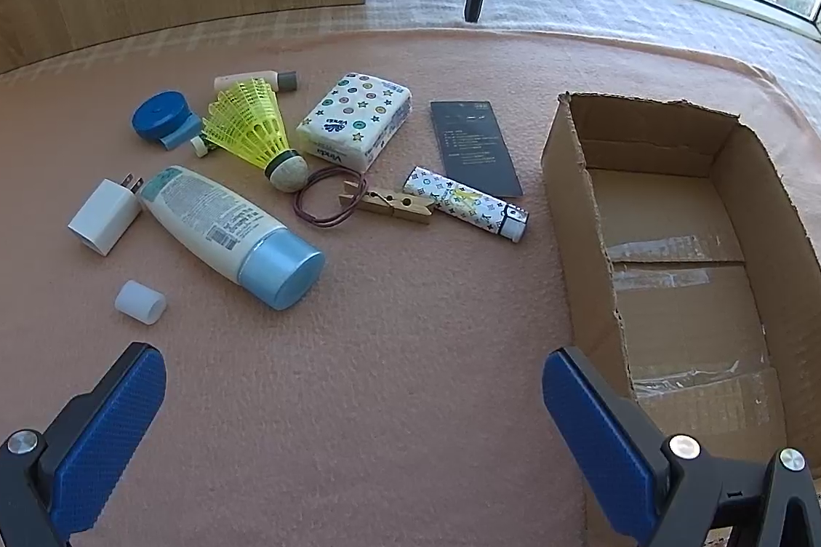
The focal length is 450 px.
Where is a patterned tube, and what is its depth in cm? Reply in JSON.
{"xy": [452, 197], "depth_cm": 27.7}
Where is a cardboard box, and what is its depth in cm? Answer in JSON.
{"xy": [699, 299], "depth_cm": 22.2}
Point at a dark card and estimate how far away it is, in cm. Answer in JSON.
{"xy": [473, 148], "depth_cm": 31.3}
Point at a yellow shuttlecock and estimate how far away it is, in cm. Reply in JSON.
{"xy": [242, 121], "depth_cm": 28.9}
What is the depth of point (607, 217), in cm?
26.4
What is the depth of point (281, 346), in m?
0.24
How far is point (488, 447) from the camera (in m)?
0.20
